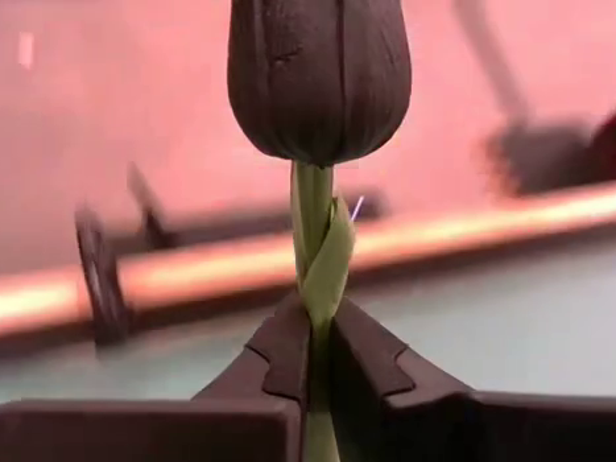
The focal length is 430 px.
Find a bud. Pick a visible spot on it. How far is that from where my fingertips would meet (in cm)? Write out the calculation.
Where the fingertips would meet: at (316, 315), depth ≈ 11.0 cm
Bud: at (319, 70), depth ≈ 7.5 cm
Forward = object depth - fingertip depth = 7.5 - 11.0 = -3.5 cm
Right of the fingertips ≈ -0.3 cm
Down from the fingertips ≈ -4.9 cm
Distance = √(forward² + right² + down²) = √((-3.5)² + (-0.3)² + (-4.9)²) = 6.0 cm
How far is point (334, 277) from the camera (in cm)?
9.0
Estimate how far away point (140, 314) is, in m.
0.241
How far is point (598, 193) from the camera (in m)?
0.325
